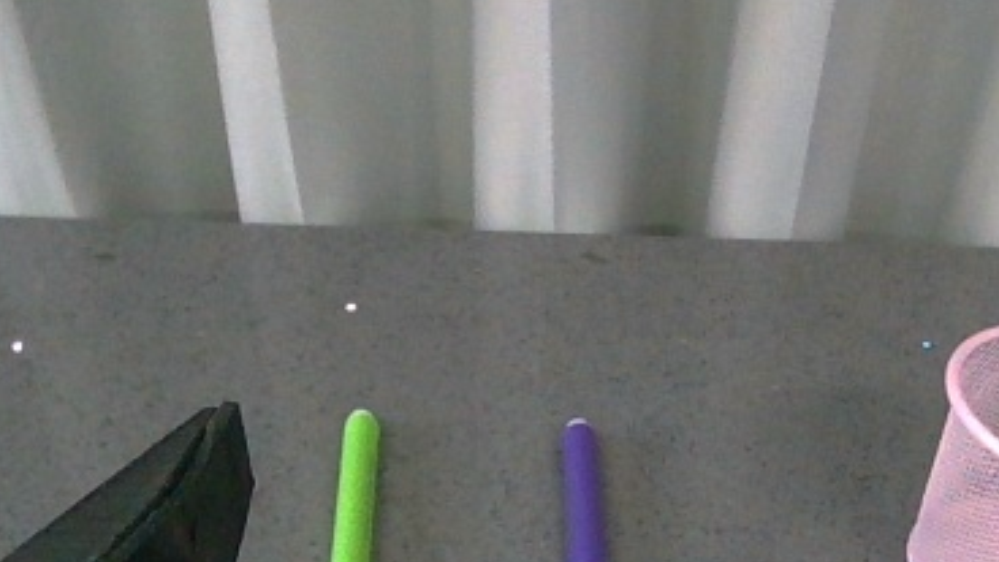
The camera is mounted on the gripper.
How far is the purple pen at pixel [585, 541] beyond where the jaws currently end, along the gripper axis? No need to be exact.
24 cm
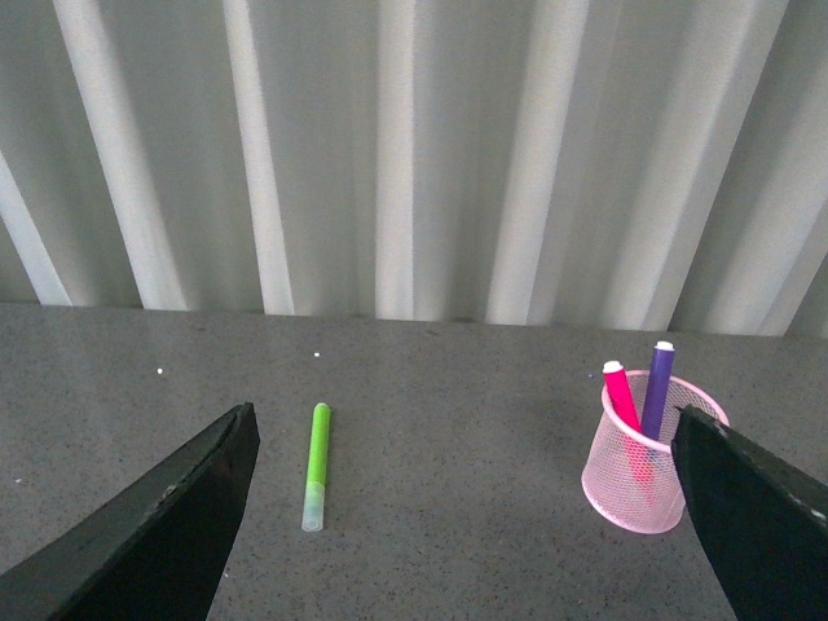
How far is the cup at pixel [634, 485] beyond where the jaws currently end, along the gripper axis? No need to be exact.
19 cm
